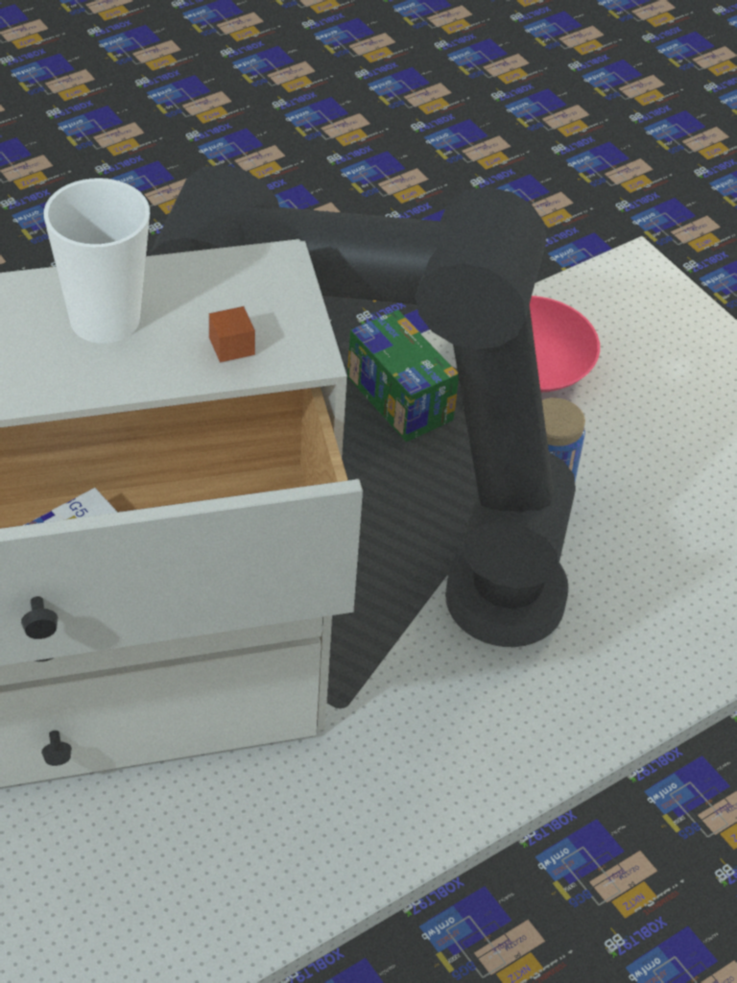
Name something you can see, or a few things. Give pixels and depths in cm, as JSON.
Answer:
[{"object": "cup", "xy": [100, 269], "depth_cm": 138.2}, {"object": "block", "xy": [231, 334], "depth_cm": 142.6}]

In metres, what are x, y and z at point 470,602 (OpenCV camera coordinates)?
(0.105, 0.113, 1.883)

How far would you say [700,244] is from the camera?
372.7cm

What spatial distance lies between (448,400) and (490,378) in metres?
0.418

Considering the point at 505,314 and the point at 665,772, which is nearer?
the point at 505,314

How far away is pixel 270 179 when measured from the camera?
3791 millimetres

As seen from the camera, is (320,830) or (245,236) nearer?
(245,236)

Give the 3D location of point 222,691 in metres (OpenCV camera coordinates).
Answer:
(-0.136, 0.185, 1.704)

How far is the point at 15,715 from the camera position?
1659 mm

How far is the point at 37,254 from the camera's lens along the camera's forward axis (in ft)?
11.818

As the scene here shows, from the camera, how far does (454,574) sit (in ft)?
6.252

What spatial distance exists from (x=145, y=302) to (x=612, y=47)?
2900mm

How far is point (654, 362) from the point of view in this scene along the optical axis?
217.9 centimetres

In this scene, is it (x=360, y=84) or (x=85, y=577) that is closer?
(x=85, y=577)

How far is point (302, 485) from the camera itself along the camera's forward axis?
1.577 meters

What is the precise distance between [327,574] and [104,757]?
412 millimetres

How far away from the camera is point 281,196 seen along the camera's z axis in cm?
375.7

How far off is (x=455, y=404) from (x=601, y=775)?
48.7 cm
